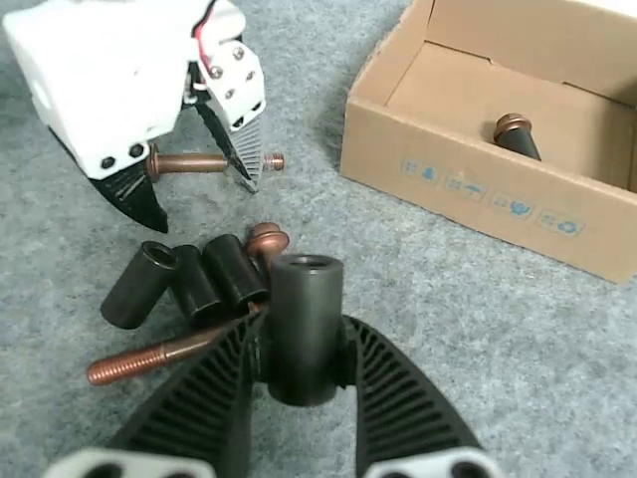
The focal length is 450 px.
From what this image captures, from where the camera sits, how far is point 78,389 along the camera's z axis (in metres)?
0.172

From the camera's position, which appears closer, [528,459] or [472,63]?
[528,459]

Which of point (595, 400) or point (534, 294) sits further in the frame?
point (534, 294)

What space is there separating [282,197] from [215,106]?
0.231 feet

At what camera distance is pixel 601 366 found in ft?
0.624

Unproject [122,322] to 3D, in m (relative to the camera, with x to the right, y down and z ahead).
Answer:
(-0.082, 0.033, 0.178)

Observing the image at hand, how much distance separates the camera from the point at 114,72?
0.126 m

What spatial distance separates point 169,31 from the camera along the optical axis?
0.128m

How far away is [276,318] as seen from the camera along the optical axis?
115 mm

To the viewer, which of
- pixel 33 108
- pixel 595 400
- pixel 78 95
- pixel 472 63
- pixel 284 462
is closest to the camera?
pixel 78 95

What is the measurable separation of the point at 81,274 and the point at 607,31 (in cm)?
31.4

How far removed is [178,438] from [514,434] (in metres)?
0.141

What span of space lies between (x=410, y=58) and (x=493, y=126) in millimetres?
70

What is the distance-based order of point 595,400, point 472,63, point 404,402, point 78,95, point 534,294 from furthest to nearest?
point 472,63 → point 534,294 → point 595,400 → point 78,95 → point 404,402

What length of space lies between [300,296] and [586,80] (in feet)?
0.902

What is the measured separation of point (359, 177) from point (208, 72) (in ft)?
0.351

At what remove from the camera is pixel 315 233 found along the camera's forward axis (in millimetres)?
220

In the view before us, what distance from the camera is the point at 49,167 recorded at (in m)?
0.233

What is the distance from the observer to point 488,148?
190 mm

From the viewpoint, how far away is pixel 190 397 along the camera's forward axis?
0.087m

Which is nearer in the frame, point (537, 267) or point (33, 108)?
point (537, 267)

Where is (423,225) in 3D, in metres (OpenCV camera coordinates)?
(0.048, -0.007, 0.228)

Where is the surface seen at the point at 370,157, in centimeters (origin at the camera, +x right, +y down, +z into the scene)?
(2.0, -4.1, 22.2)
